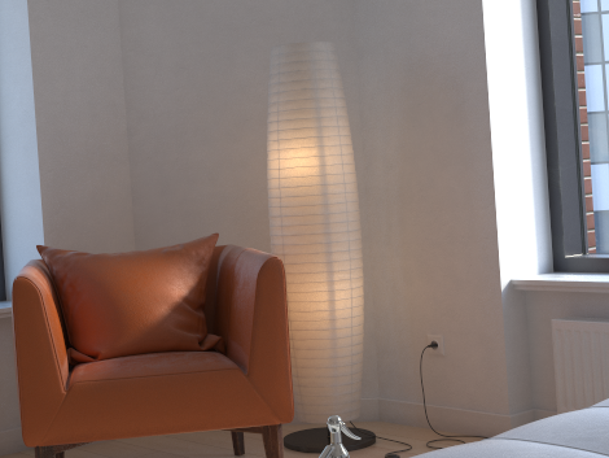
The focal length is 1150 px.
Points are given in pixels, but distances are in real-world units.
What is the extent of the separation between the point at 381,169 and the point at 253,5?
0.87 m

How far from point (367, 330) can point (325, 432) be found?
0.50 m

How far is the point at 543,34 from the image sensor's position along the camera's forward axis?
459 cm

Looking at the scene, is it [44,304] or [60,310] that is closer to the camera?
[44,304]

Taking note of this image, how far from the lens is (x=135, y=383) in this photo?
3604 mm

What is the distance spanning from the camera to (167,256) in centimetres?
407

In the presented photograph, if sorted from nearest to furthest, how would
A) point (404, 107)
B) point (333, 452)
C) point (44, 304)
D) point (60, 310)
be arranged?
point (333, 452)
point (44, 304)
point (60, 310)
point (404, 107)

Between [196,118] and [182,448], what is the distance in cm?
137

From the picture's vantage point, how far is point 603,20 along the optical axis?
4548 millimetres

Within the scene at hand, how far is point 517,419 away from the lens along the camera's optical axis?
4448 millimetres

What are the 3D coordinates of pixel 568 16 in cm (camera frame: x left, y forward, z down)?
(-103, 465, -84)

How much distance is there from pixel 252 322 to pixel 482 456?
134 cm

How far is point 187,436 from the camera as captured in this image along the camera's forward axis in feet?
15.6

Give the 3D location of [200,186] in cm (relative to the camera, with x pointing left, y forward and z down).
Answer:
(44, 487, -18)

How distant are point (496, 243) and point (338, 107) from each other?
2.56ft

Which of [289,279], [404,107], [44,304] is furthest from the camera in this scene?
[404,107]

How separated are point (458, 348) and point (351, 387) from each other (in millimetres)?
462

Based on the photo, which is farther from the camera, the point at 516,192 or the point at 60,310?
the point at 516,192

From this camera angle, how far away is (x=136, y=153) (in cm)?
486

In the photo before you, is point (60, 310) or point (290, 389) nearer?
point (290, 389)

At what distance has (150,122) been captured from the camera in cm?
486

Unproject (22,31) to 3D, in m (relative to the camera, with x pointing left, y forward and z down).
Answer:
(1.14, 4.56, -0.80)

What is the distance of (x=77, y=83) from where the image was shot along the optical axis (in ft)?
15.4
